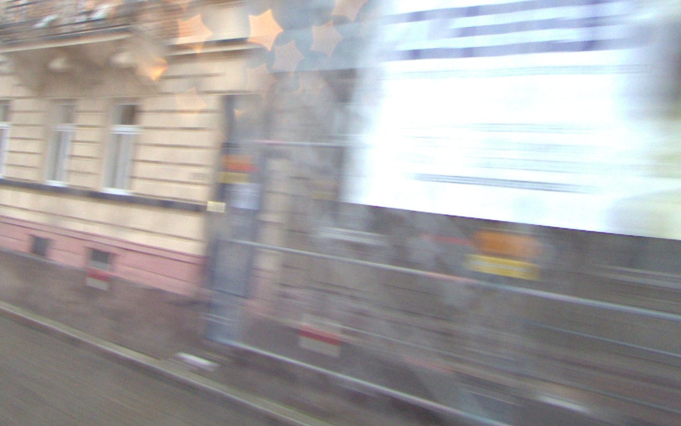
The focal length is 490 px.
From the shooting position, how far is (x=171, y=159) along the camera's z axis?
8590mm

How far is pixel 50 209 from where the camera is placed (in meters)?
9.98

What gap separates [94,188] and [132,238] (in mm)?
1558

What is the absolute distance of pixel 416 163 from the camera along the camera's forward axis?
4.12 meters

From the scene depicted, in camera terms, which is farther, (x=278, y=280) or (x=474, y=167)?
(x=278, y=280)

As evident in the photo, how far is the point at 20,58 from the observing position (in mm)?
9805

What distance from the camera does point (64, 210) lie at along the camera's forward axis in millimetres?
9724

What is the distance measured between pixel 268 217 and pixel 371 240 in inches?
63.9

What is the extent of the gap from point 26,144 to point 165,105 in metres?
4.39

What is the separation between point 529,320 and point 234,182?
16.1 feet

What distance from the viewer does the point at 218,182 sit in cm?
834

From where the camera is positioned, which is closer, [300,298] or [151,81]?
[300,298]

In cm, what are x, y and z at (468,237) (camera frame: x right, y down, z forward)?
(159, 30, 634)

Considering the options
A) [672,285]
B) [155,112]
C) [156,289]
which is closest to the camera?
[672,285]

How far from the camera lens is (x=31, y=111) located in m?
10.5

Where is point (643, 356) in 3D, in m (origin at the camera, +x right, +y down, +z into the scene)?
(3.17, 1.45, 5.46)

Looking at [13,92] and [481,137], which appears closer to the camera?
[481,137]

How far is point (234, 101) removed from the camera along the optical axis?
8.35m

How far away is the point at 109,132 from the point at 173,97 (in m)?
1.91

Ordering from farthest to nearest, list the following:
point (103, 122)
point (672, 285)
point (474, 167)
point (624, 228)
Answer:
point (103, 122), point (672, 285), point (474, 167), point (624, 228)

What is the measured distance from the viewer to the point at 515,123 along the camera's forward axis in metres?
3.83

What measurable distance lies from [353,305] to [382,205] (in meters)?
2.89

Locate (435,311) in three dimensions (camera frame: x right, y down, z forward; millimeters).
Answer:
(1197, 1210, 6361)
